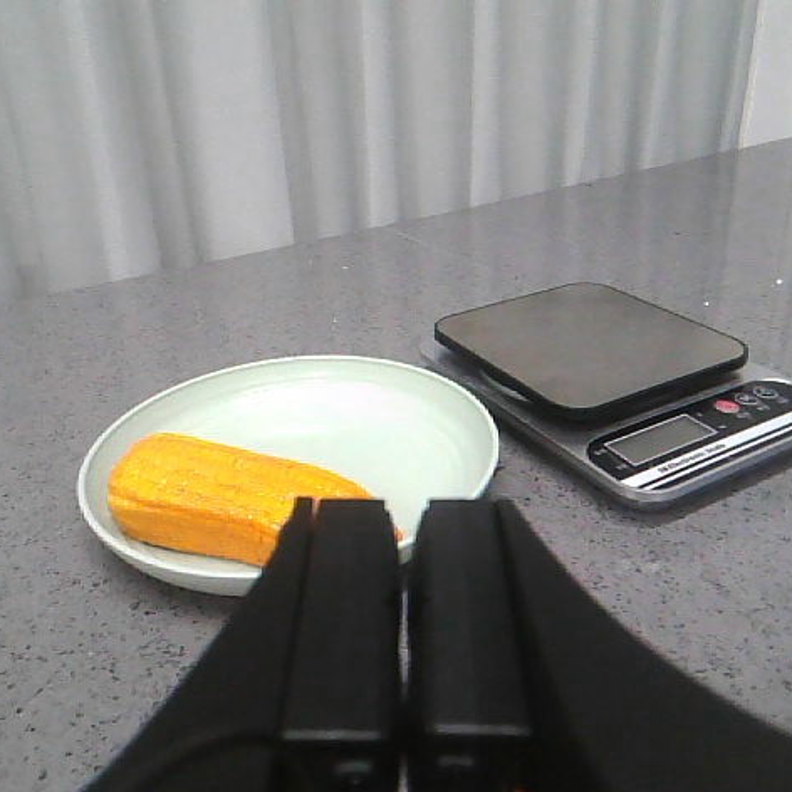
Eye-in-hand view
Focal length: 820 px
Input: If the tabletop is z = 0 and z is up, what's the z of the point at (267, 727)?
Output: 17.3 centimeters
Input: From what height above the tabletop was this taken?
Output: 23.0 centimeters
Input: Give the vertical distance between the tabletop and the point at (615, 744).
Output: 17.6 centimeters
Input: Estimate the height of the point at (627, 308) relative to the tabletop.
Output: 3.7 centimeters
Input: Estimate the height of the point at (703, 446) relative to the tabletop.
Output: 2.1 centimeters
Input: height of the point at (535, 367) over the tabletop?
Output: 3.6 centimeters
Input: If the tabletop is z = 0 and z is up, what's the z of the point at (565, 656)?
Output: 17.2 centimeters
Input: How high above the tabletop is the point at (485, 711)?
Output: 16.7 centimeters
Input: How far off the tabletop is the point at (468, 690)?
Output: 16.7 centimeters
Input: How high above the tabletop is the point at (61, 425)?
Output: 0.0 centimeters
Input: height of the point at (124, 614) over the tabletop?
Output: 0.0 centimeters
